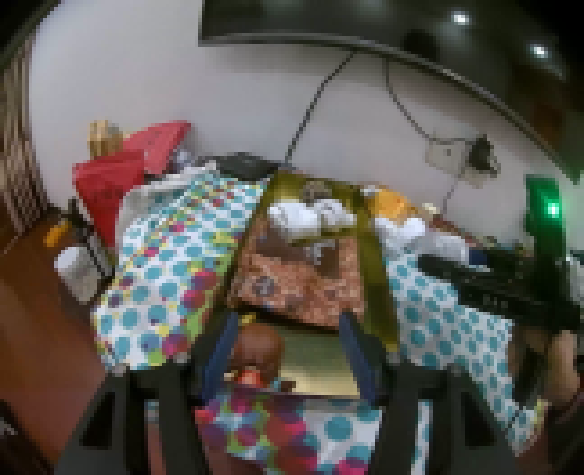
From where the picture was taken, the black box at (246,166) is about 0.454 m away.
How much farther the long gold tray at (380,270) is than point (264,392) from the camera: 0.103 m.
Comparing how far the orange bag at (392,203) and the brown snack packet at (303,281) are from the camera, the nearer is the brown snack packet.
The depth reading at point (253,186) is 0.424 m.
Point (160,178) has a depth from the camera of 0.433 m.
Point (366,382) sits 0.071 m from the camera.
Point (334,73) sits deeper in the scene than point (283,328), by 0.112 m.
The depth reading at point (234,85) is 0.412 m.
